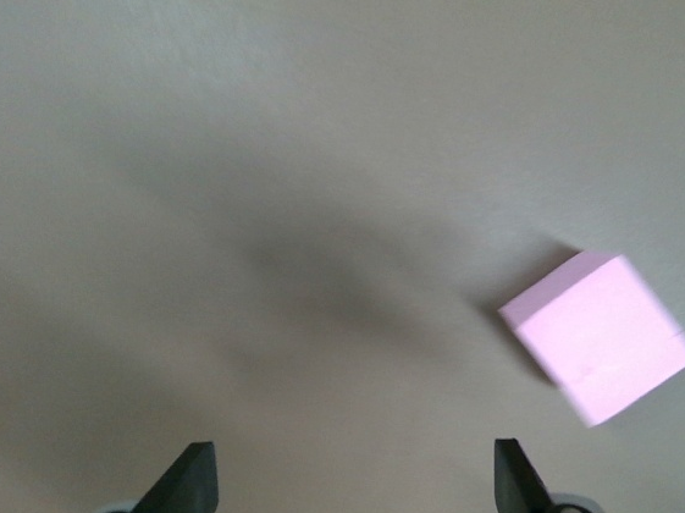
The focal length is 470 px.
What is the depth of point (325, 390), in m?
0.304
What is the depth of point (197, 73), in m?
0.297
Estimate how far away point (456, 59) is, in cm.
27.9
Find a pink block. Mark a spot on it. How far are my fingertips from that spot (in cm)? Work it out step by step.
Where the fingertips would meet: pixel (356, 447), depth ≈ 16.4 cm
Pink block: pixel (592, 323), depth ≈ 23.3 cm
Ahead = object depth − fingertip depth = 23.3 − 16.4 = 6.9 cm
Right of the fingertips ≈ 11.2 cm
Down from the fingertips ≈ -3.6 cm
Straight-line distance = √(ahead² + right² + down²) = √(6.9² + 11.2² + (-3.6)²) = 13.6 cm
